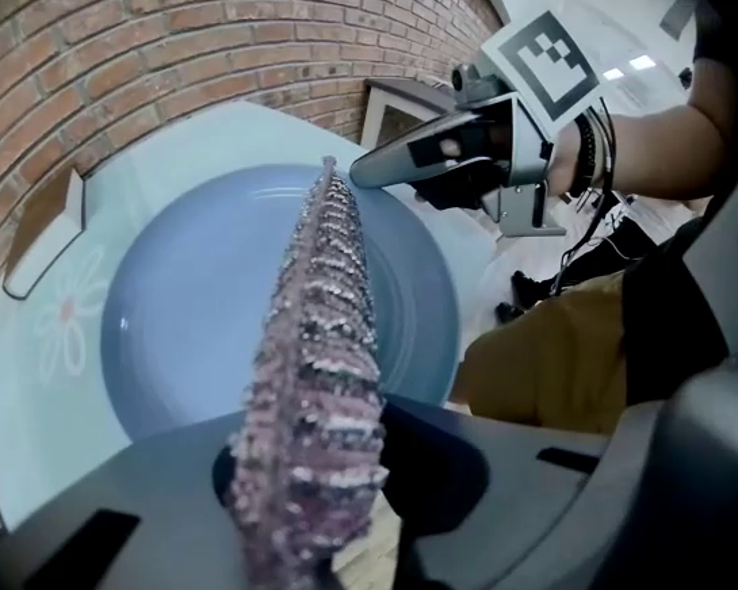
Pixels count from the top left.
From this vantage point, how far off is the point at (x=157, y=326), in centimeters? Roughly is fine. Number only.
10
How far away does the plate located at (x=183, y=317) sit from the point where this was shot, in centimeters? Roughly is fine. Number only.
12
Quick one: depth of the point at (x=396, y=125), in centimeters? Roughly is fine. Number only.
94
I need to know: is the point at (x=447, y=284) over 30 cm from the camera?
Nope
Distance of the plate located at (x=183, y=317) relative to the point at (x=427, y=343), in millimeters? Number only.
180
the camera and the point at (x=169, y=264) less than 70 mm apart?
Nope
